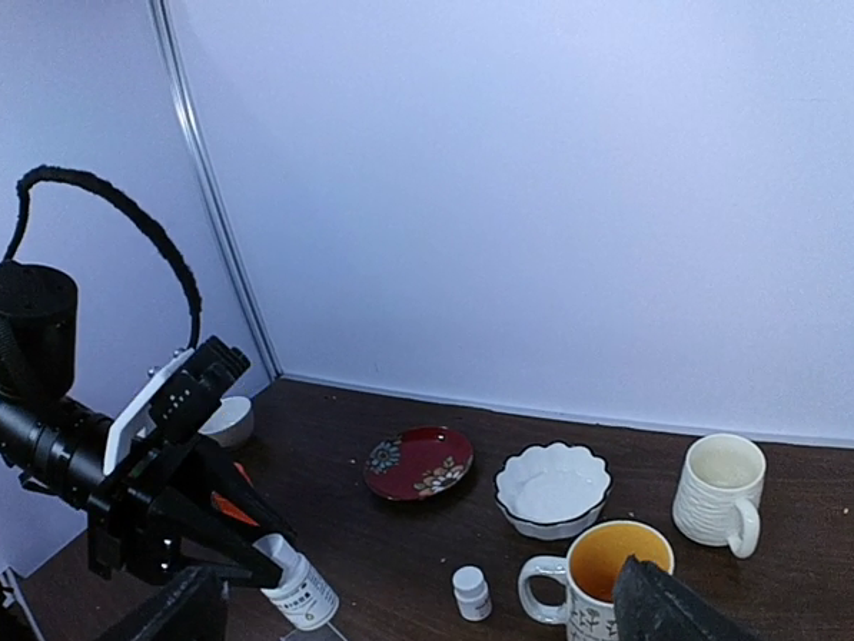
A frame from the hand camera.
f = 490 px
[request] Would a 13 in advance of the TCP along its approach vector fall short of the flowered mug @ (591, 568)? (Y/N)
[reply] N
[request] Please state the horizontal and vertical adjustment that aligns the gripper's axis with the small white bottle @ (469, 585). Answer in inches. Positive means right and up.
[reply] (2.1, -11.4)
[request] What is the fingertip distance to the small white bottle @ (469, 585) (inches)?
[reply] 14.5
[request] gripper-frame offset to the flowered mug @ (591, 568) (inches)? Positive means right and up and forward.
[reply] (6.0, -9.4, 7.6)
